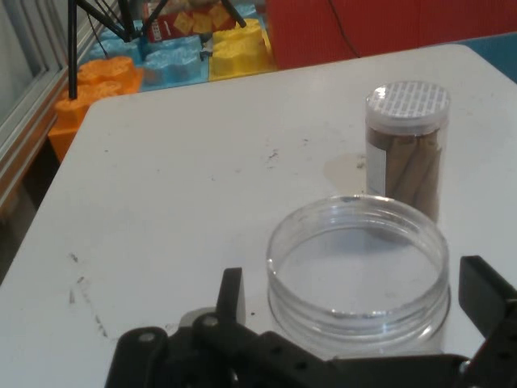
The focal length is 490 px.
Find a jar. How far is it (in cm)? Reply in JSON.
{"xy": [406, 111], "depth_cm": 36.7}
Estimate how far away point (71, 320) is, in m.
0.39
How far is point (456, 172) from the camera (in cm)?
49.0
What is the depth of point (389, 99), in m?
0.39
